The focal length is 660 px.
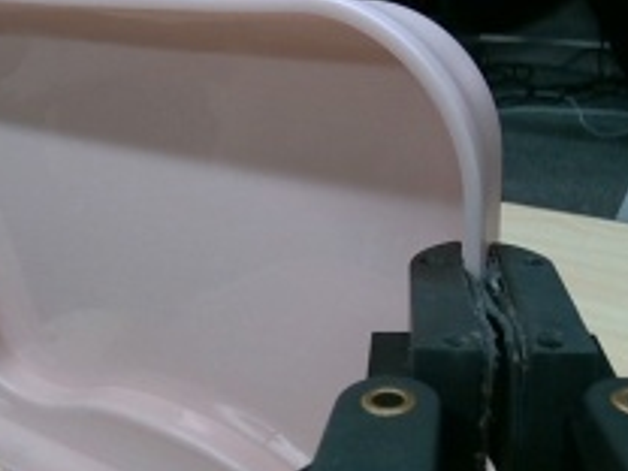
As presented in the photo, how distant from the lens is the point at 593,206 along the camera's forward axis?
5.022 ft

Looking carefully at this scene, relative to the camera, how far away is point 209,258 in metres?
0.198

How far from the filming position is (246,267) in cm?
19.2

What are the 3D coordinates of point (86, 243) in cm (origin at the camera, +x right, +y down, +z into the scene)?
(-7.2, 0.3, 22.6)

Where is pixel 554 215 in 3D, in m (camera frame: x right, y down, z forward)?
(0.192, -0.016, 0.504)

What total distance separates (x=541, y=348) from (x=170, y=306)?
158 mm

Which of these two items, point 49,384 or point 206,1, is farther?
point 49,384

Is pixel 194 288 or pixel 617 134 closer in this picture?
pixel 194 288

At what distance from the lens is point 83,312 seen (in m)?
0.240

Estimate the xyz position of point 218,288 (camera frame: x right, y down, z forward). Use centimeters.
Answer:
(-2.7, 1.6, 20.1)

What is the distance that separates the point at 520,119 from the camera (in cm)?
195.2

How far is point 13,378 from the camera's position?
0.873 feet

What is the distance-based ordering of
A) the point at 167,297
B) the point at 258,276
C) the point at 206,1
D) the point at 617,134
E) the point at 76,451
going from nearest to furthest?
the point at 206,1 → the point at 258,276 → the point at 167,297 → the point at 76,451 → the point at 617,134

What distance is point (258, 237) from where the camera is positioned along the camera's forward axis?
7.29 inches

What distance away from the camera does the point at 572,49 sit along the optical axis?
2.067m

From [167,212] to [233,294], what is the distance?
3.1 cm

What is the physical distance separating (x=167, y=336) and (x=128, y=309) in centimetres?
1.7

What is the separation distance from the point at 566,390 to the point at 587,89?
2.129 metres

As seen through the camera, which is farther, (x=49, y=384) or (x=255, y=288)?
(x=49, y=384)

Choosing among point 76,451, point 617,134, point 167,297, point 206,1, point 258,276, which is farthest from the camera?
point 617,134

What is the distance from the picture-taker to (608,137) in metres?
1.770

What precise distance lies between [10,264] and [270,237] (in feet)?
0.384

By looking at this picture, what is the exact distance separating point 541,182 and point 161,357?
1.577 meters
